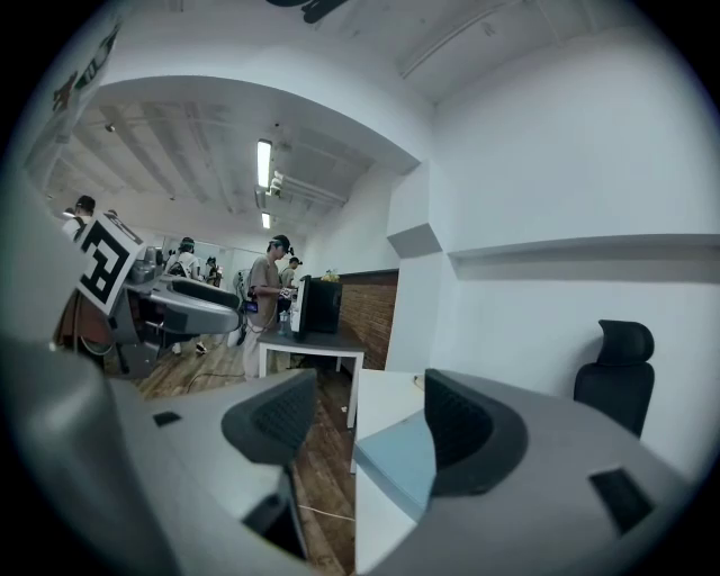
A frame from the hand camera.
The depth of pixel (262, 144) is 1.6 m.
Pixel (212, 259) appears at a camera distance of 4.0 m.
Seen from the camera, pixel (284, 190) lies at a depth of 2.6 m.
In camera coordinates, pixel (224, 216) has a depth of 4.0 m.
